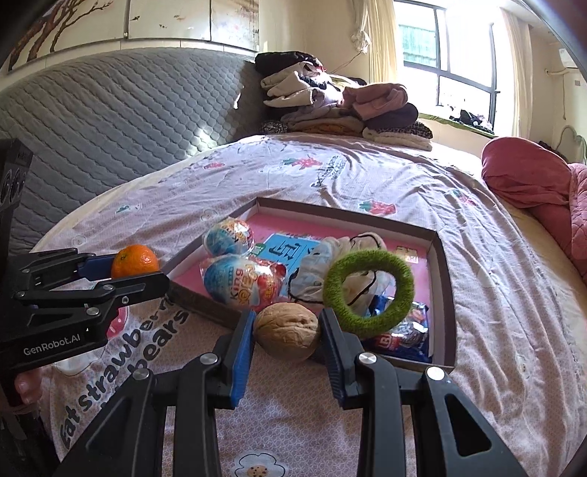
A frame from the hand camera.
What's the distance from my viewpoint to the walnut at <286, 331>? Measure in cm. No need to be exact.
Its depth is about 10 cm.

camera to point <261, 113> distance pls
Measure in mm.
Somewhere near 1270 mm.

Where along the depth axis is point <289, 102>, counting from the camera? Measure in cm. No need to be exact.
The camera is 115 cm from point <289, 102>.

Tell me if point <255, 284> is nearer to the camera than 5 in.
no

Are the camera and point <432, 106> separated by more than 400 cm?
no

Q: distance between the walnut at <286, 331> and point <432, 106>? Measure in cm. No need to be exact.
It's about 345 cm.

